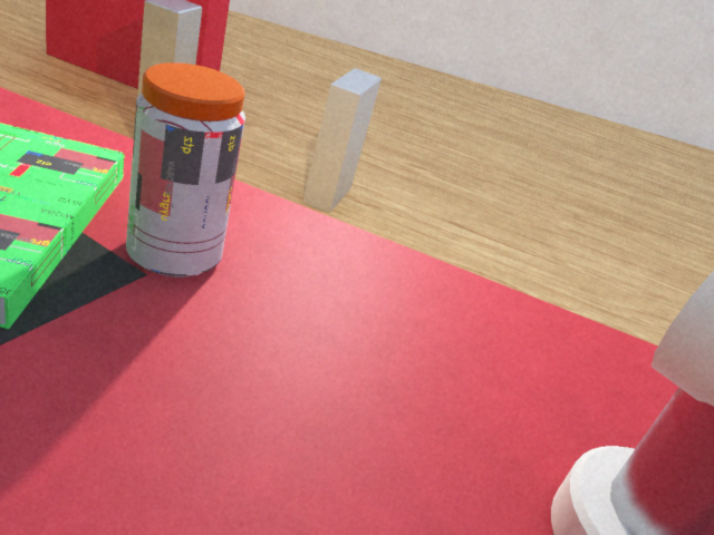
Is the jar at <183, 167> in excess of 100 centimeters from the lens?
No
The point at <46, 93> is how far from the camera (centimeters)?
That's 217.0 centimeters.
I need to know: is the point at <138, 313> over 100 centimeters from the camera?
No
Please tell me whether the point at <241, 470> or the point at <444, 366> is farther from the camera.
The point at <444, 366> is deeper.
Between the point at <202, 198> and the point at <514, 213>, which is nearer the lens?
The point at <202, 198> is in front.
Distance between the point at <46, 93> and the jar at <183, 167> please
(in centimeters)
roughly 201.3 centimeters
Say the depth of the point at <18, 287>. (in centimeters)
The depth is 41.5 centimeters.
